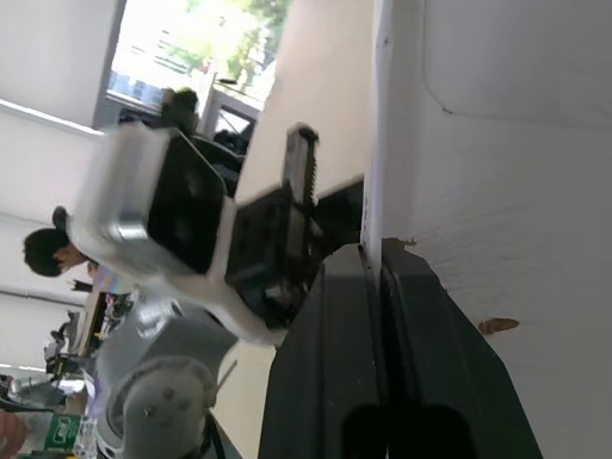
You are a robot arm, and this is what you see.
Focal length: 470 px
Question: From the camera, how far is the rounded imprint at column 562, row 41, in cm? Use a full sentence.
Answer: The z-distance from the camera to the rounded imprint at column 562, row 41 is 12.6 cm.

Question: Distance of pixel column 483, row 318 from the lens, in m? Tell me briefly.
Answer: The depth of pixel column 483, row 318 is 0.114 m.

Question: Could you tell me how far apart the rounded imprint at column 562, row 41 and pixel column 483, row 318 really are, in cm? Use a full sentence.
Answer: The 3D distance between the rounded imprint at column 562, row 41 and pixel column 483, row 318 comes to 8.1 cm.

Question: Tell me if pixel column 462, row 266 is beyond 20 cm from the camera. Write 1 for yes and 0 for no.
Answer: 0

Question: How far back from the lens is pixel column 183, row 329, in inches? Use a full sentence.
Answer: The range from the camera to pixel column 183, row 329 is 9.2 in.

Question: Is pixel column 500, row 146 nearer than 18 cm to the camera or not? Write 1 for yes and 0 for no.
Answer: 1

